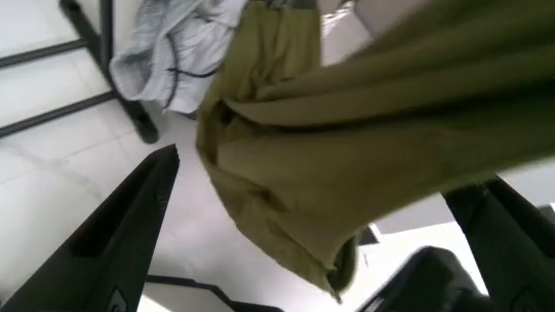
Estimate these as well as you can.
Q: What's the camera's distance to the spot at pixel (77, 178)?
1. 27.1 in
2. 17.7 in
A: 1
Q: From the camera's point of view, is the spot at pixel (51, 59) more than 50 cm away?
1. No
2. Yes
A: 2
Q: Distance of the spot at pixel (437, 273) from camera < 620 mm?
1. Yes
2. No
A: 1
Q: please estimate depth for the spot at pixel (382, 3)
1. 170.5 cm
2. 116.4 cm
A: 2
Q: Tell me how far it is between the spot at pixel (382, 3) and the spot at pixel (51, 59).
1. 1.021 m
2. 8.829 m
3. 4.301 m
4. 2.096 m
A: 1
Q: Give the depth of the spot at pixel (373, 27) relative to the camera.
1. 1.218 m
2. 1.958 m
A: 1
